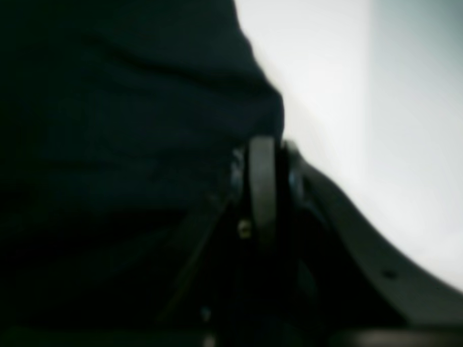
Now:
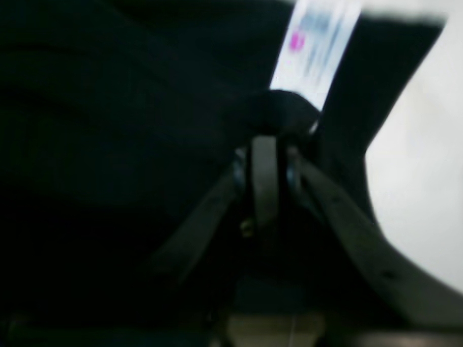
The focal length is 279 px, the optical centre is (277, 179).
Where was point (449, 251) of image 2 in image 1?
out of view
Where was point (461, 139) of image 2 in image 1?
out of view
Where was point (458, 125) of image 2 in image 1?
out of view
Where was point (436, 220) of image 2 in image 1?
out of view
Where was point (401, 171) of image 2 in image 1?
out of view
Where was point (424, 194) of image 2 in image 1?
out of view
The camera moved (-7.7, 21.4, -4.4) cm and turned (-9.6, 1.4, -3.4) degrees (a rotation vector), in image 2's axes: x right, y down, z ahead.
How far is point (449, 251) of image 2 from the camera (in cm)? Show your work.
Same point in image 1: out of view, so can't triangulate
Depth ≈ 21.9 cm
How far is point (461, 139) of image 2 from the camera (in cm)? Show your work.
Same point in image 1: out of view, so can't triangulate
Depth ≈ 21.6 cm
